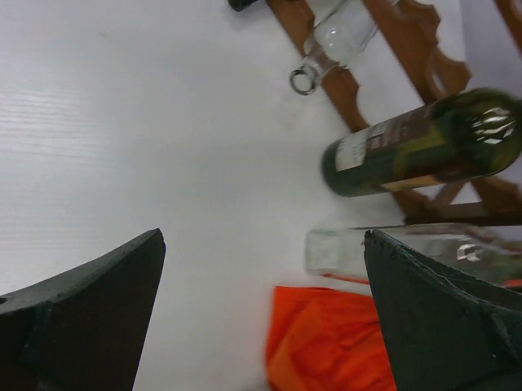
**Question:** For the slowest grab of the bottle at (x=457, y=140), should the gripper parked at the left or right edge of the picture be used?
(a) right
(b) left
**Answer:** b

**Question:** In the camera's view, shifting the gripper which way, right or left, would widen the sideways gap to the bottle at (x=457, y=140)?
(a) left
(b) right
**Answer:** a

